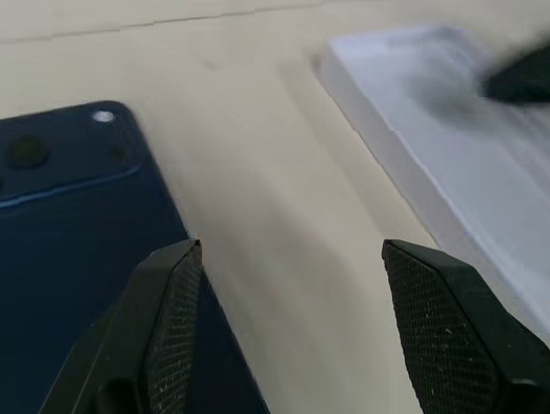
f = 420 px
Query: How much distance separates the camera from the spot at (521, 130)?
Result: 250 mm
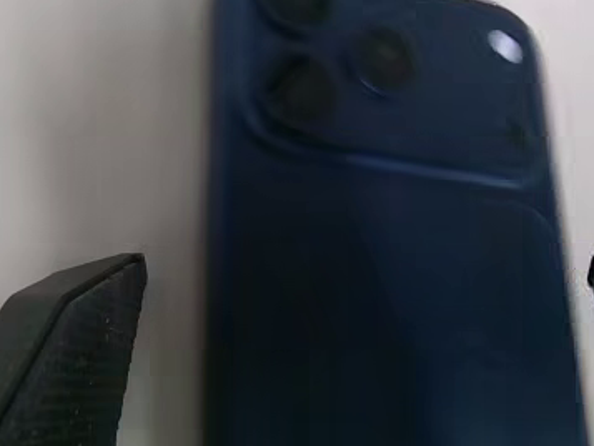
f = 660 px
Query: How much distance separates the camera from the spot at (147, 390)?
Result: 100 mm
